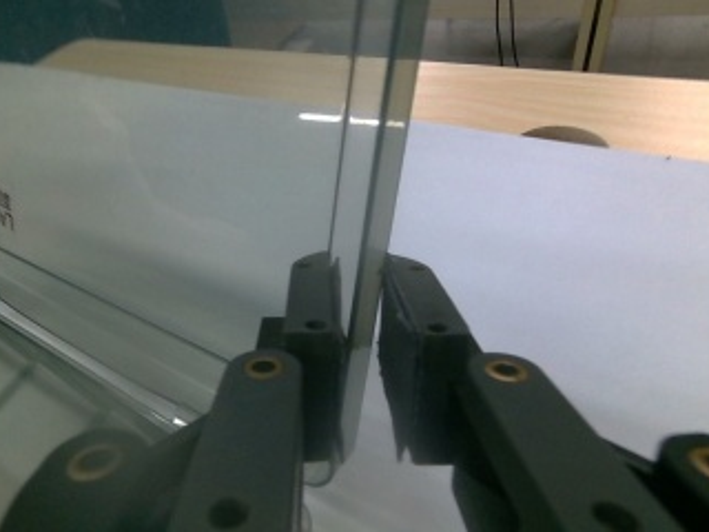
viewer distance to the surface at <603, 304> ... 17.3 centimetres
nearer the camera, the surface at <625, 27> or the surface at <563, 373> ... the surface at <563, 373>
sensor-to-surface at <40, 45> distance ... 16.4 centimetres
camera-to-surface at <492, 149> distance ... 24.0 centimetres
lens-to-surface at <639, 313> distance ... 16.9 centimetres
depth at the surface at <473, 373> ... 7.2 centimetres
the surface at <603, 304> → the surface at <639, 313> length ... 1.1 centimetres
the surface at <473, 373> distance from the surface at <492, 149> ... 18.9 centimetres
